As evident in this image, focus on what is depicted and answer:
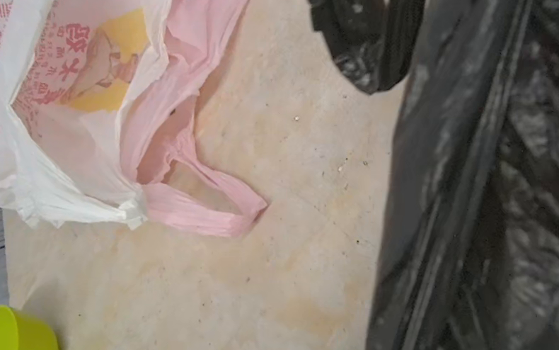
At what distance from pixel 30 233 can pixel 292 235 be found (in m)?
0.393

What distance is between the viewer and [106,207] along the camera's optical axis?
0.311 metres

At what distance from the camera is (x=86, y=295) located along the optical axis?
473 millimetres

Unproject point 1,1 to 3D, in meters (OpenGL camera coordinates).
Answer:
(-0.209, 0.125, -0.406)

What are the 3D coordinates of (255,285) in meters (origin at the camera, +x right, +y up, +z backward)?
(-0.014, -0.073, -0.338)

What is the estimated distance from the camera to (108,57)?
0.443 m

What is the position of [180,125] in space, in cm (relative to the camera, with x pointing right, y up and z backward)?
(-8.0, 3.9, -42.6)

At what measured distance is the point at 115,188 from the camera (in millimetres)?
343

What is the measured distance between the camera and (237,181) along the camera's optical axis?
1.212 feet

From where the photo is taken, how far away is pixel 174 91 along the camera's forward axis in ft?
1.322

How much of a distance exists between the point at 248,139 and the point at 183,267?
0.109m

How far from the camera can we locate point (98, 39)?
17.86 inches

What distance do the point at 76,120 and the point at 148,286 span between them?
0.450 ft

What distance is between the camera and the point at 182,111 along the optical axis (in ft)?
1.393

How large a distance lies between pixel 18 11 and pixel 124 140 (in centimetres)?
10.7

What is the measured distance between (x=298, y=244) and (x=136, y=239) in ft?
0.603

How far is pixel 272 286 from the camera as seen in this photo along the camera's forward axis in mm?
327
